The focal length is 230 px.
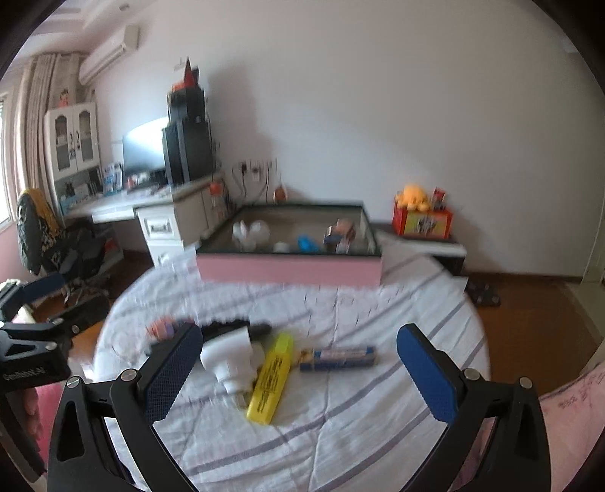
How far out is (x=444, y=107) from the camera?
0.962 meters

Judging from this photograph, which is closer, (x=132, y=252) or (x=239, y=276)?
(x=239, y=276)

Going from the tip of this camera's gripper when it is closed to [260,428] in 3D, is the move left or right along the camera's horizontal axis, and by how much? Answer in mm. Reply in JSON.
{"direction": "left", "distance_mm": 33}

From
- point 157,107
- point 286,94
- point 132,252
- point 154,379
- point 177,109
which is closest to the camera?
point 154,379

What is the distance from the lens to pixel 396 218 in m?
1.276

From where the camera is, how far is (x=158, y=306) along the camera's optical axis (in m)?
0.299

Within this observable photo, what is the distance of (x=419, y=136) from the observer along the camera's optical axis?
1094 mm

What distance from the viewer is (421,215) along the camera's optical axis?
3.672 ft

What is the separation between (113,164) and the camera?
1.515 metres

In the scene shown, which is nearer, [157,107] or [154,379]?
[154,379]

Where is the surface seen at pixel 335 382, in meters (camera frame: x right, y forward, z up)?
(0.036, 0.198, -0.117)

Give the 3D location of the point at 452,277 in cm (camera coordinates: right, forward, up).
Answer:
(84.3, 106.7, -9.8)

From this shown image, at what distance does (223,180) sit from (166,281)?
1.250m

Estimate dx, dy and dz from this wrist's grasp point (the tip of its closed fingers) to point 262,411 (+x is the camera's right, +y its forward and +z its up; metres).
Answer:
(-0.031, 0.036, -0.092)

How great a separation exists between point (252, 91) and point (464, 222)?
1.605 m

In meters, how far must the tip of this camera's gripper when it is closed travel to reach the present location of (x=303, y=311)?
0.165

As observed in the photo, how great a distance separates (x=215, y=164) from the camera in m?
1.389

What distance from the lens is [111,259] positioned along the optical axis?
5.995 ft

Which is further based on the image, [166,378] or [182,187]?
[182,187]

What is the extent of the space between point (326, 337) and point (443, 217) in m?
1.190

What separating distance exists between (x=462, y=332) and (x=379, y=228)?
113.2 cm

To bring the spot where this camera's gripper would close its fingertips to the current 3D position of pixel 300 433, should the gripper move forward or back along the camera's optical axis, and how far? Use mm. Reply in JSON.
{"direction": "forward", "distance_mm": 24}

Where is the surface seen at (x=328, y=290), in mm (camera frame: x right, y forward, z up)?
(44, 327, -44)

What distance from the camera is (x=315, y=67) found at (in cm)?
101.2

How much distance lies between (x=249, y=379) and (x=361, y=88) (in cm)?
143.2

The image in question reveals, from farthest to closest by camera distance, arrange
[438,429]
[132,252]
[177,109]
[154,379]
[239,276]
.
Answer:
1. [132,252]
2. [177,109]
3. [239,276]
4. [438,429]
5. [154,379]

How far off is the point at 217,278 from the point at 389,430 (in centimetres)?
31.3
